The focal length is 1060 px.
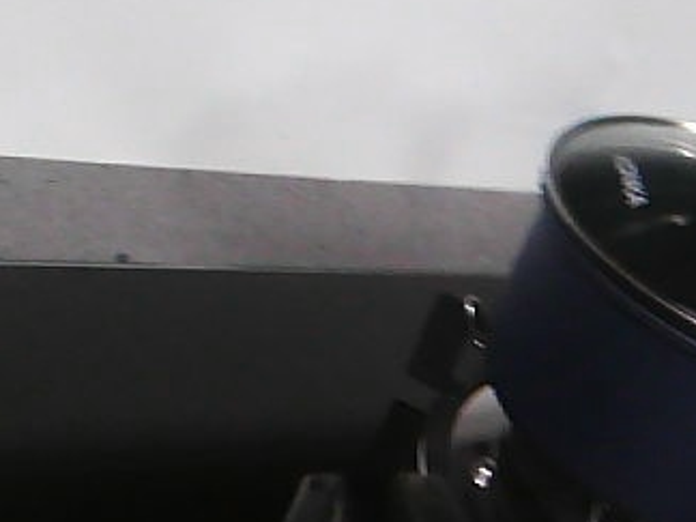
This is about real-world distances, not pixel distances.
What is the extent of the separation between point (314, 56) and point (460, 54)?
90 mm

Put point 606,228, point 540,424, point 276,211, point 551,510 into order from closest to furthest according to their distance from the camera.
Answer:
1. point 606,228
2. point 540,424
3. point 551,510
4. point 276,211

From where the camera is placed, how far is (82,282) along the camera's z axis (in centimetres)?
49.4

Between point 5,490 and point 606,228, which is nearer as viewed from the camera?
point 606,228

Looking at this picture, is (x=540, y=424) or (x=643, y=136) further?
(x=643, y=136)

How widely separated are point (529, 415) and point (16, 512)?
189 mm

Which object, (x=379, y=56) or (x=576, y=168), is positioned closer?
(x=576, y=168)

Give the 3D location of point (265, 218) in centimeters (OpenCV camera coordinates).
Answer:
(-4.5, -2.4, 58.2)

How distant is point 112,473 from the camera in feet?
1.35

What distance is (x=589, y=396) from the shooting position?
0.36 meters

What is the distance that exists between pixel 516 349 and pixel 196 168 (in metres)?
0.27

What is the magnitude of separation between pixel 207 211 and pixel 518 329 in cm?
23.2

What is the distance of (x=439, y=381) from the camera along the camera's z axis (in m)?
0.48

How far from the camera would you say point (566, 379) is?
1.214 feet

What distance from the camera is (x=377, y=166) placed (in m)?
0.65

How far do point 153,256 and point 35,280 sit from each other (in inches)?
2.45

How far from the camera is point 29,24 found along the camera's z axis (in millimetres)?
525

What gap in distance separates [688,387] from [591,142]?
0.12 metres

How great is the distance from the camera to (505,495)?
0.44 metres

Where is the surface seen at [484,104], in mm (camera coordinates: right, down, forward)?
(83, -96, 644)

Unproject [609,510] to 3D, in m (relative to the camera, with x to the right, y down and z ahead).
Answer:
(0.098, 0.093, 0.397)

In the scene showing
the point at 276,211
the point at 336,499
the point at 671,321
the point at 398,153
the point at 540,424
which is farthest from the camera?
the point at 398,153

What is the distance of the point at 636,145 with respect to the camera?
41.3cm
